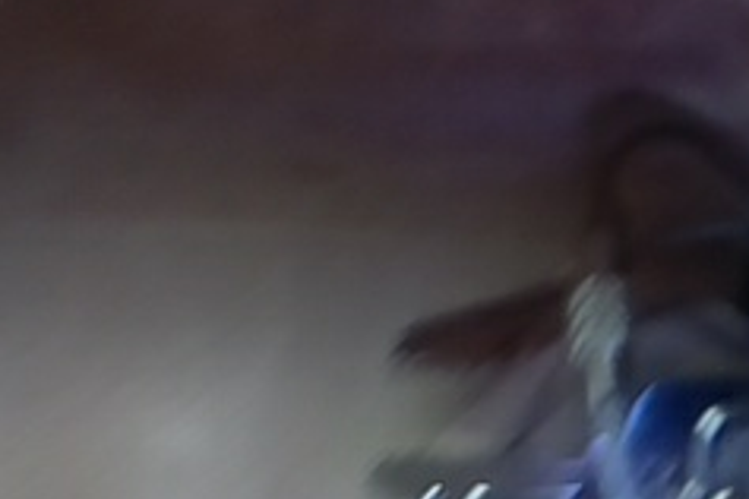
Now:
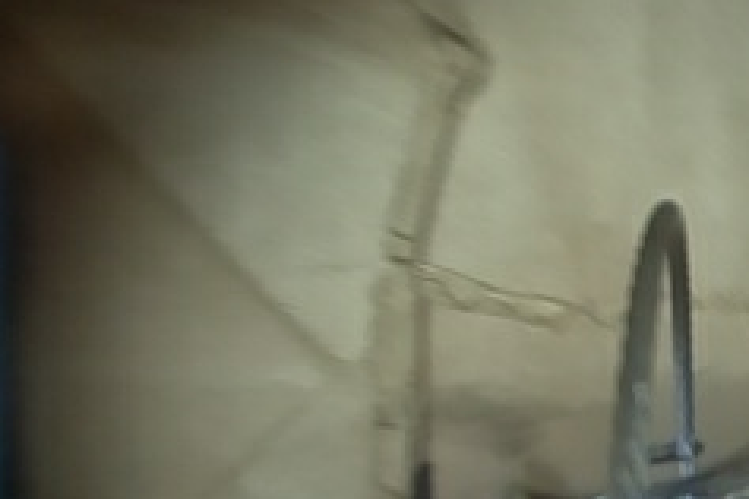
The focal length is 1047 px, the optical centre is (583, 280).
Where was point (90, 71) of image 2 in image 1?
out of view
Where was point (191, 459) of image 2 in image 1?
out of view
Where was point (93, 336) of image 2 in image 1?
out of view
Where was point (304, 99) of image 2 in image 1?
out of view
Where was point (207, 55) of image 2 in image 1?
out of view
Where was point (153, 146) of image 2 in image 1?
out of view
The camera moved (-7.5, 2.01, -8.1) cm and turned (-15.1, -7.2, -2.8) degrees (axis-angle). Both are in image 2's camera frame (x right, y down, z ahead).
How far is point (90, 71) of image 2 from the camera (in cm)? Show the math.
Match in image 1: out of view, so can't triangulate
Depth ~ 16.9 cm
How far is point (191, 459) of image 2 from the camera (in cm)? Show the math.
Match in image 1: out of view, so can't triangulate
Depth ~ 17.0 cm
